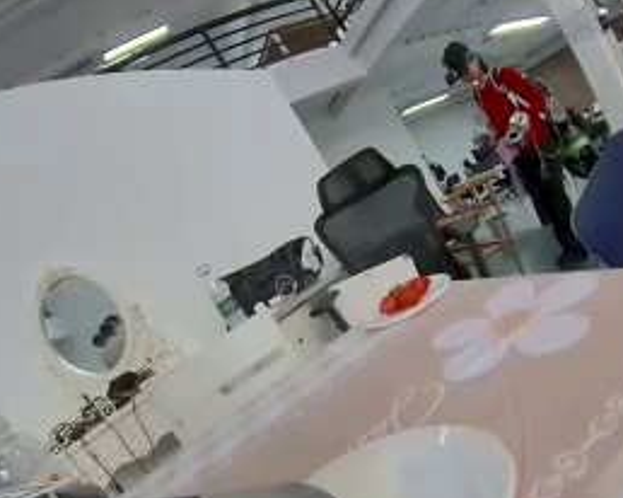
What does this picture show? It shows a tilted indoor view over a flower-patterned tablecloth with a plate of red food, an office chair behind it and a person in red in the background.
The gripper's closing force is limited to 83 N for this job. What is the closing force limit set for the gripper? 83 N
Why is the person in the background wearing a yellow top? The person's top is red, not yellow.
Find the real distance, not the image one, between the white plate at [421, 475] and the spot at pixel [109, 143]. Roughly 2.32 m.
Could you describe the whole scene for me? A tilted view looks across a table with a pale pink, flower-patterned cloth, where a white plate holds some red food. Behind it are a black mesh office chair, a black bag and an oval mirror in a white frame. Further back, a person in a red top and dark cap stands in a bright indoor space with ceiling lights.
